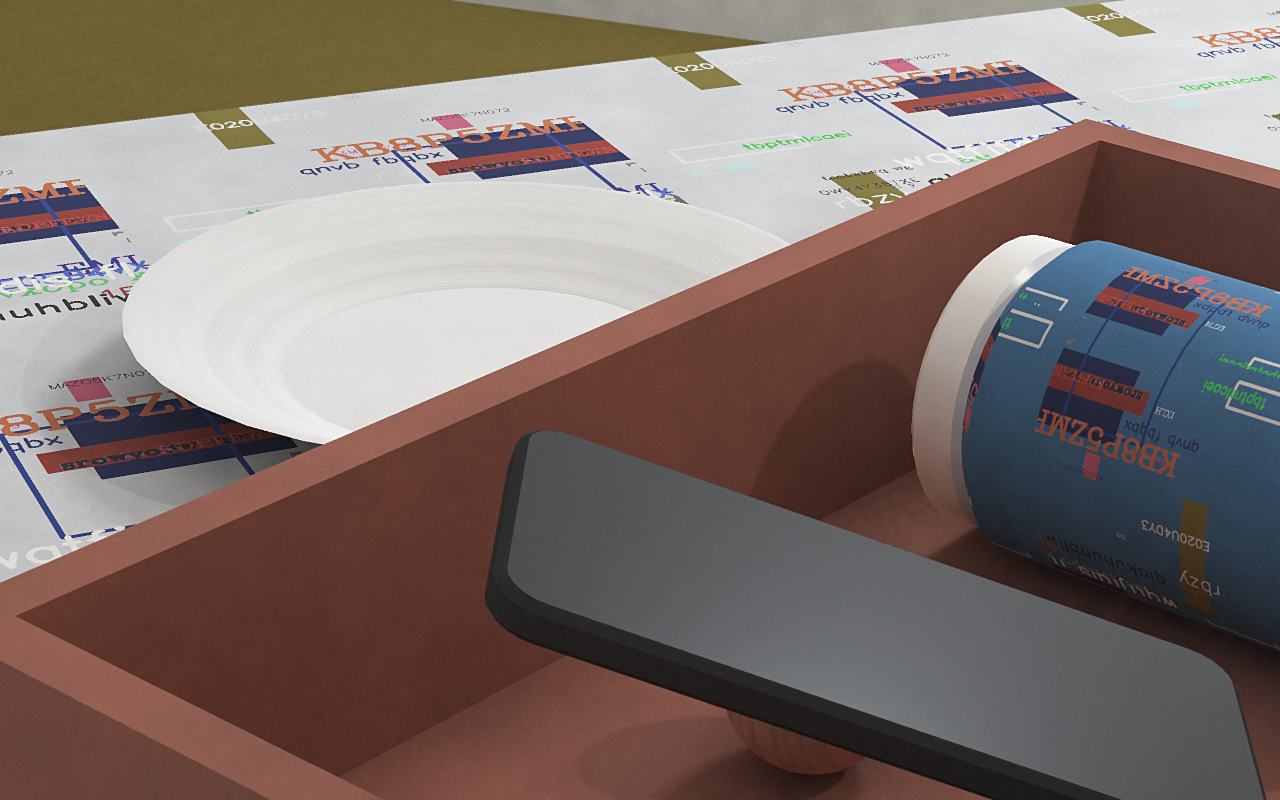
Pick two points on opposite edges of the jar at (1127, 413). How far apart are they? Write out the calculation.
Actual span ≈ 7.8 cm
Opposite edges: (1080, 577), (1172, 261)
Apparent span = √((1172 - 1080)² + (577 - 261)²) = 329 px
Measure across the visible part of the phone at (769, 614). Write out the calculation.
Actual span ≈ 15.1 cm
Opposite edges: (498, 520), (1262, 785)
Apparent span = √((1262 - 498)² + (785 - 520)²) = 809 px
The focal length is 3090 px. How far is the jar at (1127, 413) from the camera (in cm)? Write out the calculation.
Distance from the camera = focal length · actual span / apparent span = 3090 · 7.8 / 329 = 73.3 cm
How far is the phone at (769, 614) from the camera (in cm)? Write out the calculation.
Distance from the camera = focal length · actual span / apparent span = 3090 · 15.1 / 809 = 57.7 cm
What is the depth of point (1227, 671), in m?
0.721
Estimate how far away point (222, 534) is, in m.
0.622
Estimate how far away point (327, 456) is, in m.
0.651
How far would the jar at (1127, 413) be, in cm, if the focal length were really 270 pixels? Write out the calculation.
Distance from the camera = focal length · actual span / apparent span = 270 · 7.8 / 329 = 6.4 cm
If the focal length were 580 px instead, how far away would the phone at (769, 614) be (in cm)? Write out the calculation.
Distance from the camera = focal length · actual span / apparent span = 580 · 15.1 / 809 = 10.8 cm
